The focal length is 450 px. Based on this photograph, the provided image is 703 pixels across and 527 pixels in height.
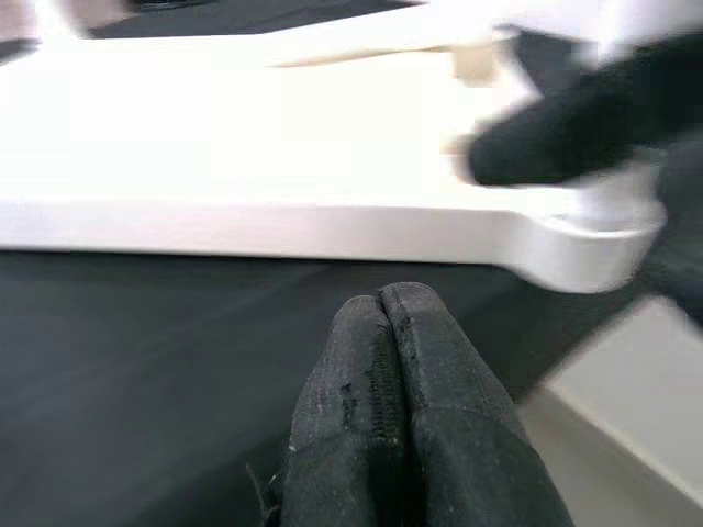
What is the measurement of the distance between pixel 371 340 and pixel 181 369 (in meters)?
0.133

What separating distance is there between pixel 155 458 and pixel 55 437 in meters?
0.039

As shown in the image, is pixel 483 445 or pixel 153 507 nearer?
pixel 483 445

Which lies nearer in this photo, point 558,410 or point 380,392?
point 380,392

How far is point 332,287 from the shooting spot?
0.708ft

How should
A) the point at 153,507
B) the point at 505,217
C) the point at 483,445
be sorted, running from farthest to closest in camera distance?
the point at 505,217, the point at 153,507, the point at 483,445

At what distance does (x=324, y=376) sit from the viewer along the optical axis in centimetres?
6.8

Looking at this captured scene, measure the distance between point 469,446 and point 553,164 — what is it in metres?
0.088

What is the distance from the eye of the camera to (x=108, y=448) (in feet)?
0.511

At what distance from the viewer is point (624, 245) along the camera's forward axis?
19.9cm

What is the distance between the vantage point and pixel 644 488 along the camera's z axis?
0.816 metres

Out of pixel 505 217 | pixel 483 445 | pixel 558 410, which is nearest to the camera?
pixel 483 445

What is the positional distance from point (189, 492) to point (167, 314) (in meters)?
0.082

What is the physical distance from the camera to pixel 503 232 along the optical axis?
214 millimetres

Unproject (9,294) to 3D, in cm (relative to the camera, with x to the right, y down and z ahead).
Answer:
(-16.8, 1.6, 21.6)

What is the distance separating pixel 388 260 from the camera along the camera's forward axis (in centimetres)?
23.0

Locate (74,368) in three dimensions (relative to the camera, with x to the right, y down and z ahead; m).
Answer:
(-0.115, 0.044, 0.181)

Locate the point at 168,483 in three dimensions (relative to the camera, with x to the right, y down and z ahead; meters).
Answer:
(-0.062, 0.075, 0.148)

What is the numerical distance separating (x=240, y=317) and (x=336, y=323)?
129 mm

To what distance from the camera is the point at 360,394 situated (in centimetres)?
6.4

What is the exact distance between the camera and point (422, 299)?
0.082m

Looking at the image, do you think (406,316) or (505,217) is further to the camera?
(505,217)

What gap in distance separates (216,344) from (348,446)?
0.144m
